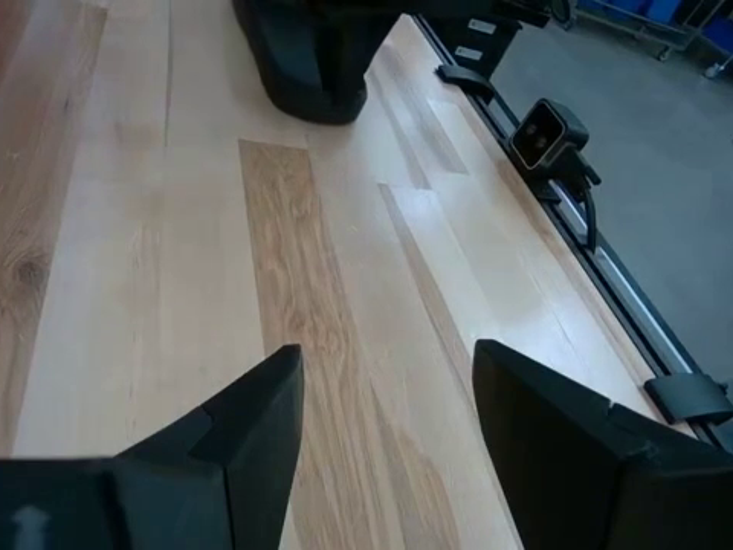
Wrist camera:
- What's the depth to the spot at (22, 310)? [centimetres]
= 18.8
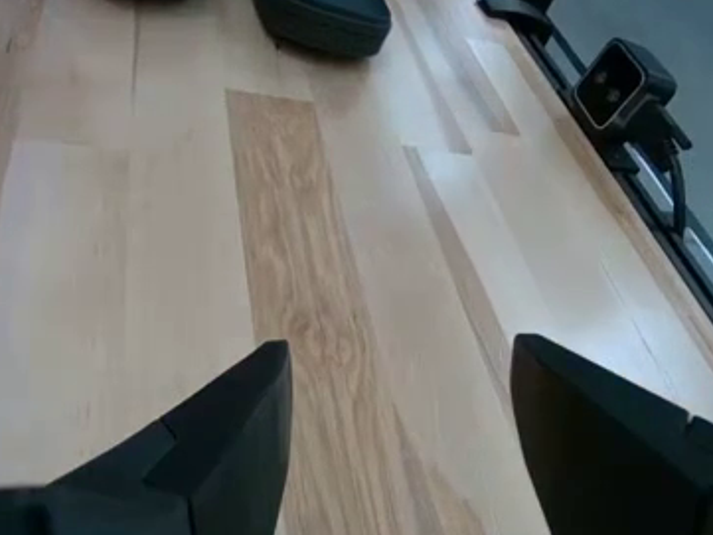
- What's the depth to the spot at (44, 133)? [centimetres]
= 25.8
